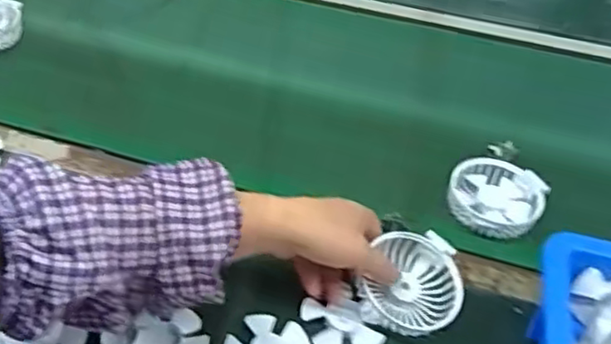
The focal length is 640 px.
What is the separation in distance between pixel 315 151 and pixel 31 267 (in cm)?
43.7

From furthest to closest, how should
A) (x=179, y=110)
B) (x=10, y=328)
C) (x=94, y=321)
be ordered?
1. (x=179, y=110)
2. (x=94, y=321)
3. (x=10, y=328)

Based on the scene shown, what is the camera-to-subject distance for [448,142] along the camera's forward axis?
779 mm

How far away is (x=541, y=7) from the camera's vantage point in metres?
1.027

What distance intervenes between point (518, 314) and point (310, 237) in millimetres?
226

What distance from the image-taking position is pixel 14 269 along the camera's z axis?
38.4 centimetres

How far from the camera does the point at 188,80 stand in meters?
0.804

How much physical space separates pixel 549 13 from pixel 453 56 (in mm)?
203

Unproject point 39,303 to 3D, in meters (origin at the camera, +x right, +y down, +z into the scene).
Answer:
(-0.170, 0.084, 0.398)

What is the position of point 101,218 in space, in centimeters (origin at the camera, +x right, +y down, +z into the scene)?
(-13.5, 3.0, 41.4)

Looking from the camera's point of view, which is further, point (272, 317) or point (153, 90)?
point (153, 90)

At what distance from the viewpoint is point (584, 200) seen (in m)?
0.751

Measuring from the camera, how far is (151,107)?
0.799 m

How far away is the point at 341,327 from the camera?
569 millimetres

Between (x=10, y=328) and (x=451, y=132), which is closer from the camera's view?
(x=10, y=328)

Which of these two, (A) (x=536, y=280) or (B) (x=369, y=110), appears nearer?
(A) (x=536, y=280)

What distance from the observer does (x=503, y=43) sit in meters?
0.953

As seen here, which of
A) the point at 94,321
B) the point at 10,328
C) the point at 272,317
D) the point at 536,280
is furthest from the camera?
the point at 536,280

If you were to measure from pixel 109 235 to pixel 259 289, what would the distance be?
0.657 ft

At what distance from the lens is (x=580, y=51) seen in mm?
963

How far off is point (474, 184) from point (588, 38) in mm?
408

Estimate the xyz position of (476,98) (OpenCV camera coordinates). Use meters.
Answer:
(0.218, -0.096, 0.858)

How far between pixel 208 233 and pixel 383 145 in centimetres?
37.6
